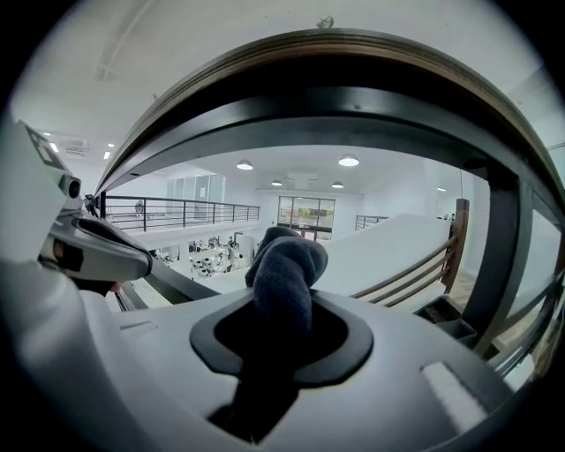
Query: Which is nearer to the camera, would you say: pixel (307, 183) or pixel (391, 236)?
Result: pixel (391, 236)
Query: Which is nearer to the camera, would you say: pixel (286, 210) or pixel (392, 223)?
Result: pixel (392, 223)
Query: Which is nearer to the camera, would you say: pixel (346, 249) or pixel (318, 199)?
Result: pixel (346, 249)
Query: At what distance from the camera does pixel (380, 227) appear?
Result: about 1.37 m
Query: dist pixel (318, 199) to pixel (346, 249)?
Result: about 6.64 m
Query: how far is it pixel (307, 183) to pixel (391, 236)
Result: about 5.04 m
